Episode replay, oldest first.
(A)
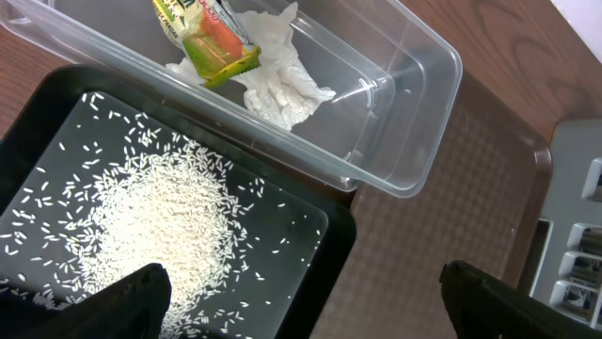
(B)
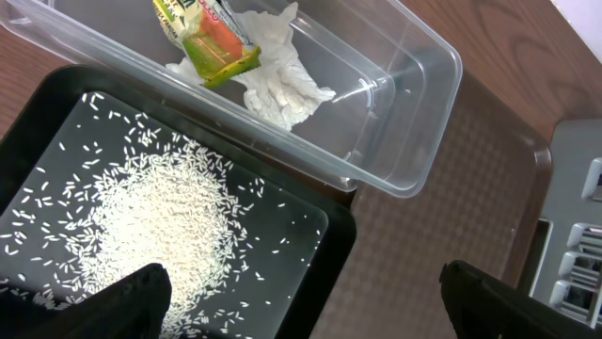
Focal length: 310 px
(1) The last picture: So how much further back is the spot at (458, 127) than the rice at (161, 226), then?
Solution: 13.3 centimeters
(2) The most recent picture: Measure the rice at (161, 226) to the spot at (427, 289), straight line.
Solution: 31.8 centimeters
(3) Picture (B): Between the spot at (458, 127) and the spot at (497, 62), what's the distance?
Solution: 12.5 centimeters
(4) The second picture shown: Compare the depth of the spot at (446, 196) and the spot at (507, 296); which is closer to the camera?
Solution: the spot at (507, 296)
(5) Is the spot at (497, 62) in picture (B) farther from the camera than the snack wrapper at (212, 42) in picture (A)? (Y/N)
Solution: Y
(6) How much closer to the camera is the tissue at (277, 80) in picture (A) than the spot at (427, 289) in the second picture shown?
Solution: 11.8 centimeters
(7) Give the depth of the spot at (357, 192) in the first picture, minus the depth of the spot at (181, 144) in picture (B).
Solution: 7.2 centimeters
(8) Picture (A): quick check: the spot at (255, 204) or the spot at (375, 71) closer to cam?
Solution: the spot at (255, 204)
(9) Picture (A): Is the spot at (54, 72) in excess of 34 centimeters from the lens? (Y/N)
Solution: N
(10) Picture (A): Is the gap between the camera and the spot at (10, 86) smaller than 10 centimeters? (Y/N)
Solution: N
